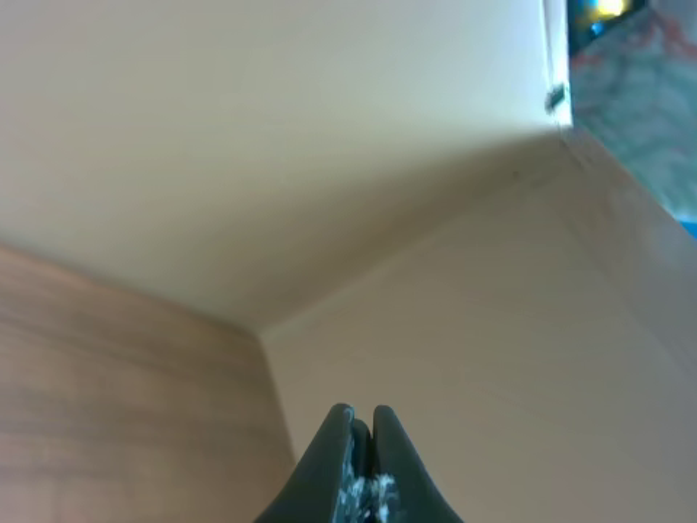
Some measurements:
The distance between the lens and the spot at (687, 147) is 232 centimeters.
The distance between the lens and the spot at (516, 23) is 63 centimeters.
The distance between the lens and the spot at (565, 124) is 86 centimeters.
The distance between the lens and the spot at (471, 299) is 87 centimeters.
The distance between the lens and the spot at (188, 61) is 51 centimeters.
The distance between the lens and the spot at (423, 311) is 90 centimeters.
